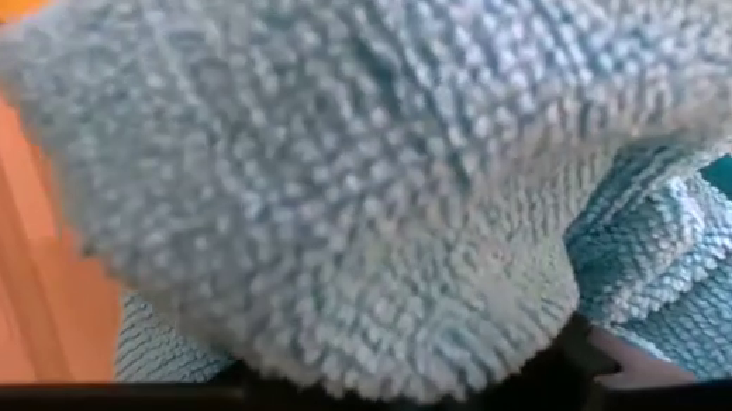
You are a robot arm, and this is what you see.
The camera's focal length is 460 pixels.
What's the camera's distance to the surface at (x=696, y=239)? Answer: 8.2 centimeters
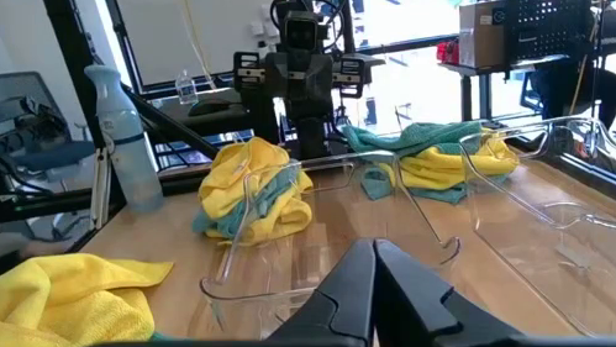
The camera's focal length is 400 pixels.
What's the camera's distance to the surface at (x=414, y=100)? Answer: 279.1 centimeters
